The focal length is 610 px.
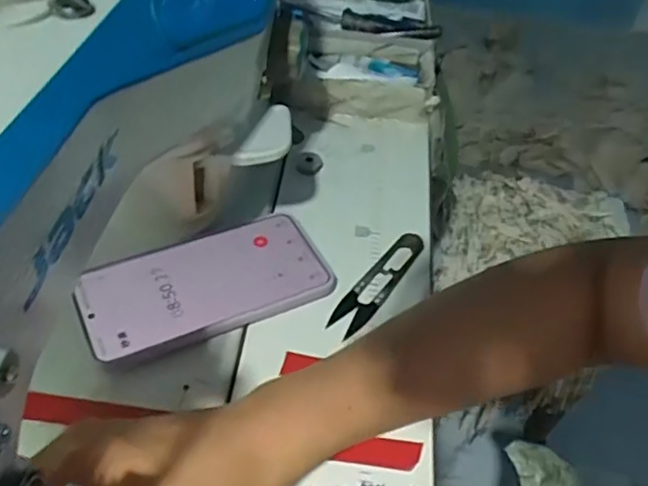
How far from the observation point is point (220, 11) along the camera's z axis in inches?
11.41

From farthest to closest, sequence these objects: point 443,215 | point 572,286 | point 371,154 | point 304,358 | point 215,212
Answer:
point 443,215
point 371,154
point 215,212
point 304,358
point 572,286

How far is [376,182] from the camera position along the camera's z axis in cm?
50.4

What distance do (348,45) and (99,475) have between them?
44.6 cm

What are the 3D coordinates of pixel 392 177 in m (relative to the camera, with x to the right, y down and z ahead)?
(0.057, -0.054, 0.509)

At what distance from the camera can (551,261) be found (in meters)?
0.35

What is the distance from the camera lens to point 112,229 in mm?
413

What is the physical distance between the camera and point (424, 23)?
0.59m

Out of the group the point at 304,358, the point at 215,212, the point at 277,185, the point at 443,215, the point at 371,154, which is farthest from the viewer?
the point at 443,215

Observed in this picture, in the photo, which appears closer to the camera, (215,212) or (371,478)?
(371,478)

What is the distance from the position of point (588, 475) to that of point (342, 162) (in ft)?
1.30

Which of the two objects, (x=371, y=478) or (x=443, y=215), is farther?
(x=443, y=215)

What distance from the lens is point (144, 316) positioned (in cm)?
37.0

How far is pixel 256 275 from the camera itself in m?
0.41

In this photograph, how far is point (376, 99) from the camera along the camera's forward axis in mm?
536

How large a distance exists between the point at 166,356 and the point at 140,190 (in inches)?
4.39

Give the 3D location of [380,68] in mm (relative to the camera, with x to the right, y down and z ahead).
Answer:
(52, -163, 573)

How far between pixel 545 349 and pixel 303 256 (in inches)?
6.61

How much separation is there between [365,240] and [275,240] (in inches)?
2.82

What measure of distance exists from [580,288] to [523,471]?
416 mm

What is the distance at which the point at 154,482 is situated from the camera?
0.790ft

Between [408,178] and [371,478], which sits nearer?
[371,478]

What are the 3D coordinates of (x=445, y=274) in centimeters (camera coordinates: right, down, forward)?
(16.5, 4.3, 83.6)
